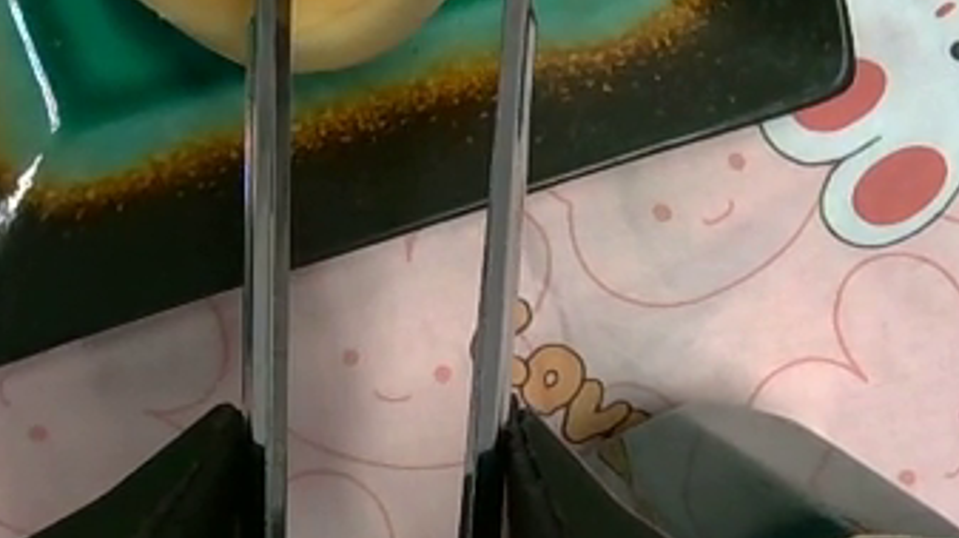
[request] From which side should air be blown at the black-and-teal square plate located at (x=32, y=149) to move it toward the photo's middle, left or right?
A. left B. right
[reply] A. left
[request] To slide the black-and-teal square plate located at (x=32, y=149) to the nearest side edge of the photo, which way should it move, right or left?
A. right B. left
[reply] B. left
